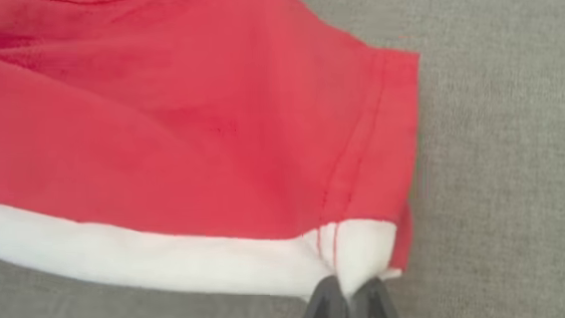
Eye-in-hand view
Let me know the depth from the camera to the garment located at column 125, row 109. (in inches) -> About 9.4 in
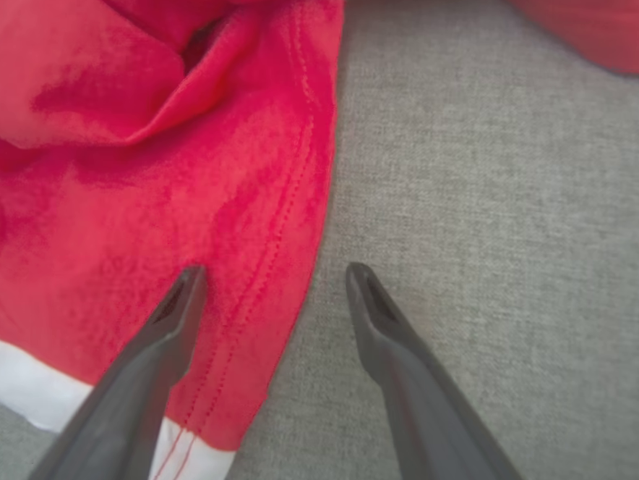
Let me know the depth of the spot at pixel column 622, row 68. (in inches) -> About 4.6 in
